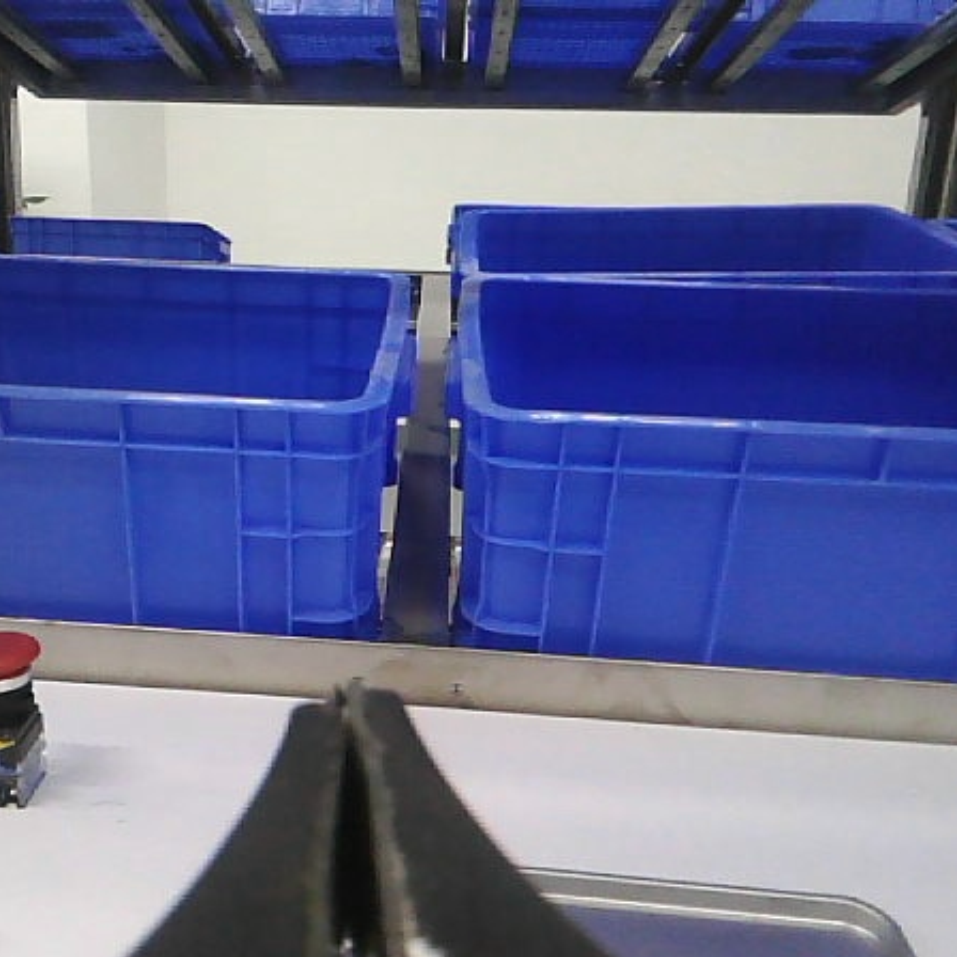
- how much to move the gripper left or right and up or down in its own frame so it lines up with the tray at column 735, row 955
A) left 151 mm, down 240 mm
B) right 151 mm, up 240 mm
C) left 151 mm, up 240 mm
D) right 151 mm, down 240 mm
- D) right 151 mm, down 240 mm
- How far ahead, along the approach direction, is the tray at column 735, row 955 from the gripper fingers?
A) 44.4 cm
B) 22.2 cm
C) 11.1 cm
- B) 22.2 cm
